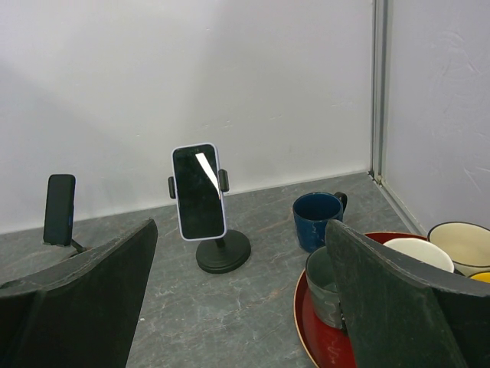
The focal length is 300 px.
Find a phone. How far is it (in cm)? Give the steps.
Pixel: (194, 162)
Opposite edges: (193, 145), (204, 239)
Span in pixels = sqrt((204 - 193)**2 + (239 - 145)**2) = 95 px
Actual span ~ 14.7 cm
Distance from the camera = focal length * actual span / span in pixels = 300 * 14.7 / 95 = 46.4 cm
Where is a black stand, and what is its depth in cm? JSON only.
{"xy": [218, 256], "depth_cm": 58.1}
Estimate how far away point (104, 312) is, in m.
0.093
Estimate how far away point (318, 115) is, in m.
0.728
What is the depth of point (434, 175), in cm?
53.6
